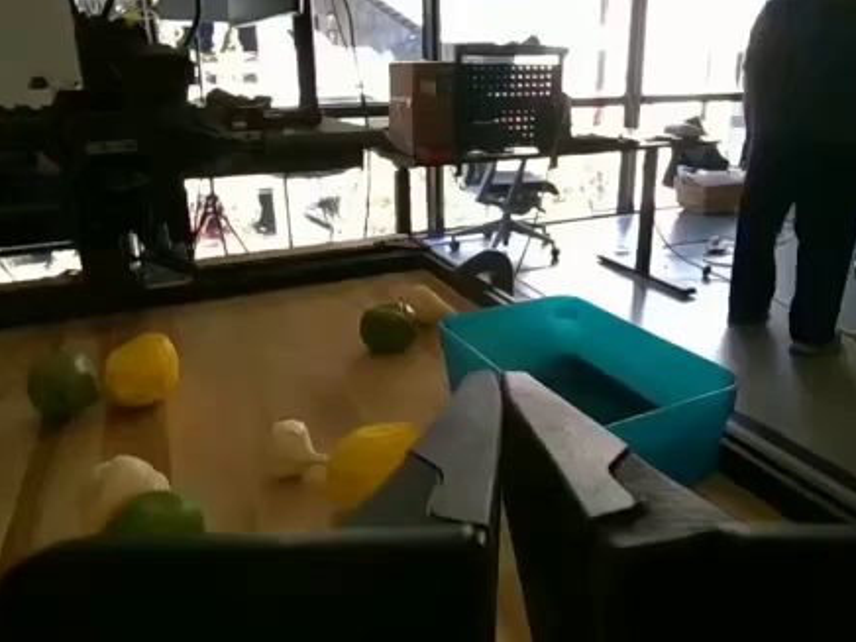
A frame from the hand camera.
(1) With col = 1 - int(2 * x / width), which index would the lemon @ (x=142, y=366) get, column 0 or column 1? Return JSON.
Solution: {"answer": "column 1"}
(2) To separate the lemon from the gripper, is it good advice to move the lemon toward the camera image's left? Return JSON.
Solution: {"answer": "yes"}
